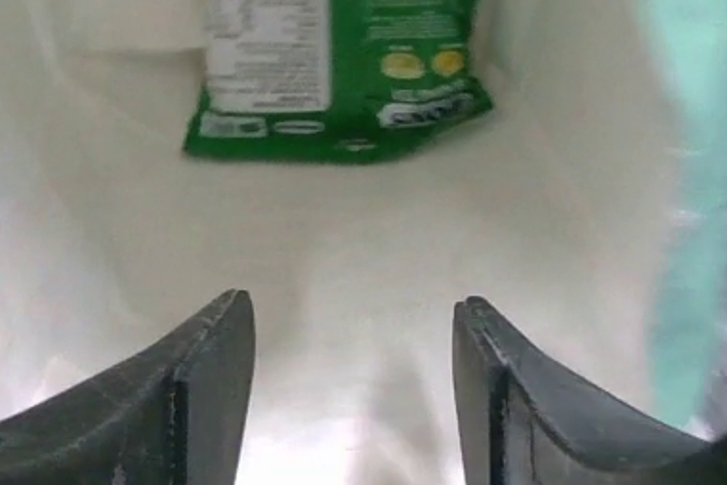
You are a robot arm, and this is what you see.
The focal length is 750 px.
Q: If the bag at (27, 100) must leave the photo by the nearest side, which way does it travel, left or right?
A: Left
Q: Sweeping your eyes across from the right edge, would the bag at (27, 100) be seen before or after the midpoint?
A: After
